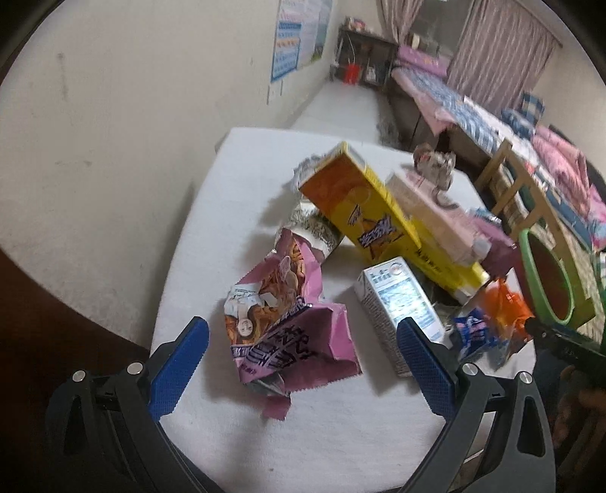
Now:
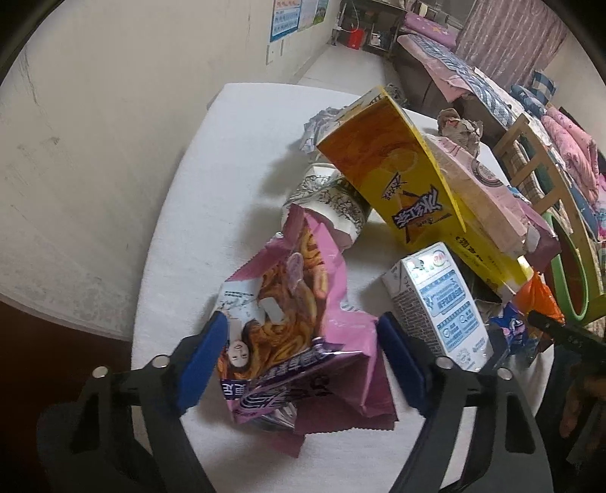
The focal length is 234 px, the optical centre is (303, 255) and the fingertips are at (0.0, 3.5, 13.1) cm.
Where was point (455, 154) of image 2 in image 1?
[419, 186]
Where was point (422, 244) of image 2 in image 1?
[384, 259]
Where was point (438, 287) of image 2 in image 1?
[394, 290]
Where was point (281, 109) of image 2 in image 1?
[277, 154]
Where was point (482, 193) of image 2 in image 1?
[437, 216]
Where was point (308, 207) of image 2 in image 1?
[294, 232]
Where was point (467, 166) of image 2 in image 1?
[427, 195]
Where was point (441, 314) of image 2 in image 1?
[397, 310]
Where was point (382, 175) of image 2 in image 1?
[346, 207]
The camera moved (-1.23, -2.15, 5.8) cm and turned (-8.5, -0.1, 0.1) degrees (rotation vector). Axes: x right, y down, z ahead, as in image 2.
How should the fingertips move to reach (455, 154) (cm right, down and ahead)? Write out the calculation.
Same point in image 1: (419, 186)
Lens distortion: too large to triangulate
Depth ~ 19.5 cm
Right of the camera ~ 16.4 cm
Down from the camera ~ -10.8 cm
Offset = (right, down, depth) - fingertips = (16.4, -10.8, 19.5) - (0.0, 3.5, 13.1) = (16.4, -14.3, 6.4) cm
Between the fingers? no
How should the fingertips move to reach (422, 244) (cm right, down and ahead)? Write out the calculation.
Same point in image 1: (384, 259)
Lens distortion: too large to triangulate
Depth ~ 18.0 cm
Right of the camera ~ 10.1 cm
Down from the camera ~ -1.0 cm
Offset = (right, down, depth) - fingertips = (10.1, -1.0, 18.0) - (0.0, 3.5, 13.1) = (10.1, -4.5, 4.9) cm
Between the fingers? no
